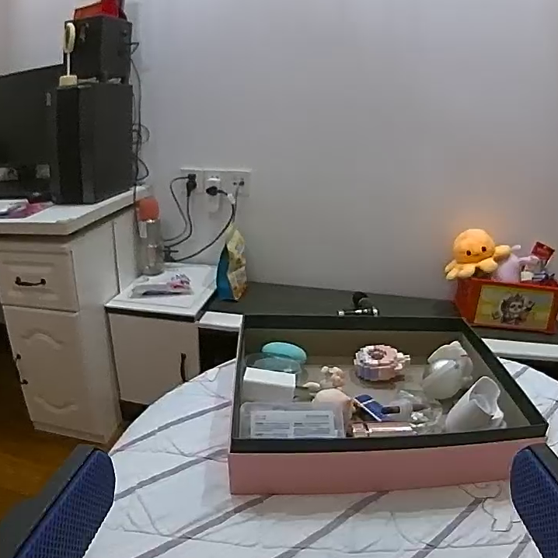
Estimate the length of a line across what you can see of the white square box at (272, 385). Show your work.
True span ≈ 5.1 cm
Opposite edges: (239, 384), (295, 386)
Span in pixels = √((295 - 239)² + (386 - 384)²) = 56 px
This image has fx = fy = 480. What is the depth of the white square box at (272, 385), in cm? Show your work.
Distance = focal length · true span / span in pixels = 480 · 5.1 / 56 = 43.7 cm
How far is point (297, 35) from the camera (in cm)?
134.6
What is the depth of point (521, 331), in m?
1.40
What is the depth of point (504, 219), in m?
1.50
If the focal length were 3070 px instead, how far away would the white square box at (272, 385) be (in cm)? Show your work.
Distance = focal length · true span / span in pixels = 3070 · 5.1 / 56 = 279.6 cm
